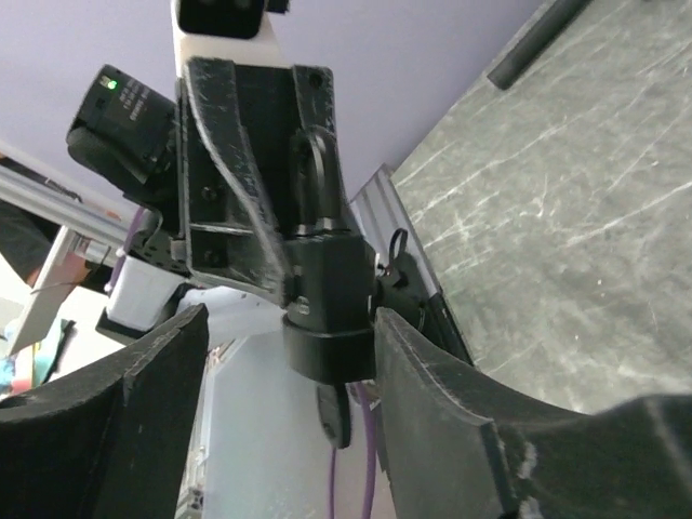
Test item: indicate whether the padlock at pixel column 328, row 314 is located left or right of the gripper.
Right.
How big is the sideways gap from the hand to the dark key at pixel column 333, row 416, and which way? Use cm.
Right 1.5 centimetres.
